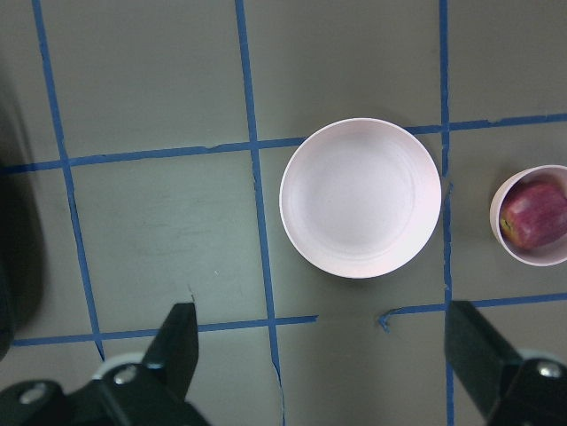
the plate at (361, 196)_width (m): 0.195
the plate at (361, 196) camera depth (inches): 20.6
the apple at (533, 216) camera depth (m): 0.469
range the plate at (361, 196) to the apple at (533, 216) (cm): 19.5
